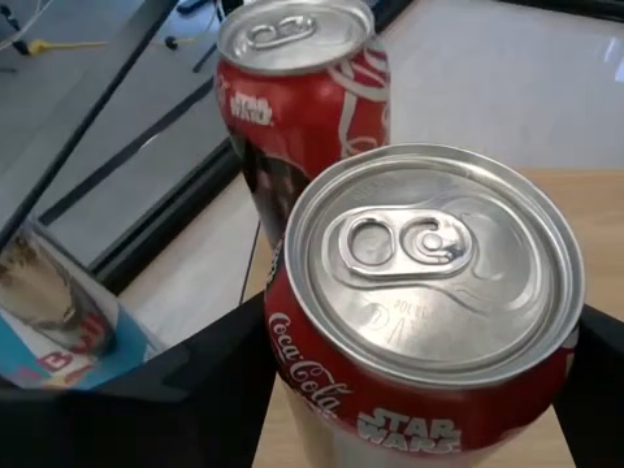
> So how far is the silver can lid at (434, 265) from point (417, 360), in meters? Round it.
Roughly 0.02 meters.
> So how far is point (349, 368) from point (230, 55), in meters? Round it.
Roughly 0.11 meters.
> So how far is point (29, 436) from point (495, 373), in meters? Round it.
Roughly 0.06 meters.
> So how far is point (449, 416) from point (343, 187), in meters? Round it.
Roughly 0.05 meters.
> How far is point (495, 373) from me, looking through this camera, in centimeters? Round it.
Roughly 7 centimeters.
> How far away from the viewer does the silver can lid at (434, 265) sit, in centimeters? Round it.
Roughly 8 centimeters.
